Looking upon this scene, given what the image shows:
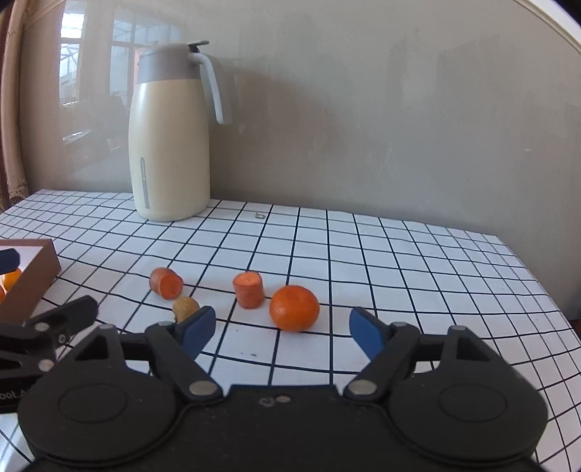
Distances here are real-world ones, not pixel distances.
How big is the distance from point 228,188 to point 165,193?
149mm

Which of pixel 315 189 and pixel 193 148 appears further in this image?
pixel 315 189

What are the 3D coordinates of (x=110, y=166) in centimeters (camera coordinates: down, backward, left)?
(-18.1, -49.5, 38.8)

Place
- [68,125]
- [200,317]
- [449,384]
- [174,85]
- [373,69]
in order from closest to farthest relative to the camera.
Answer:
[449,384]
[200,317]
[174,85]
[373,69]
[68,125]

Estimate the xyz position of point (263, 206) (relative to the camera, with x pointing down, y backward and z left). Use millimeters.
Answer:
(-70, -467, 37)

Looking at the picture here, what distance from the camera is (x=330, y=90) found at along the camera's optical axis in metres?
0.390

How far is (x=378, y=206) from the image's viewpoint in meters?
0.478

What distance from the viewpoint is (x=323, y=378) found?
0.639ft

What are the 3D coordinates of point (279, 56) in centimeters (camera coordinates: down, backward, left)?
(-31.7, -37.1, 0.8)

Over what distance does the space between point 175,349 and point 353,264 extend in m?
0.291

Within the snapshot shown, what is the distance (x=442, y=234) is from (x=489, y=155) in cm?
19.3

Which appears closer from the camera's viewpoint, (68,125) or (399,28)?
(399,28)

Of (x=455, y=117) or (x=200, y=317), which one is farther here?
(x=455, y=117)

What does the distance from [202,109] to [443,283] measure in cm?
41.5

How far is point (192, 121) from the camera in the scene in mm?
344

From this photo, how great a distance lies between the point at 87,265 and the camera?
0.285 meters

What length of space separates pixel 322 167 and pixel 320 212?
8.1cm

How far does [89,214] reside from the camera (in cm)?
40.5

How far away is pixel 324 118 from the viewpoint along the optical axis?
16.38 inches

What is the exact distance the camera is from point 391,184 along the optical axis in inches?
17.91

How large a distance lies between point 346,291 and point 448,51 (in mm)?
451

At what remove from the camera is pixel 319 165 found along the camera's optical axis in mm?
457

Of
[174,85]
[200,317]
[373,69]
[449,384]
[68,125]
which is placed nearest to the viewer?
[449,384]
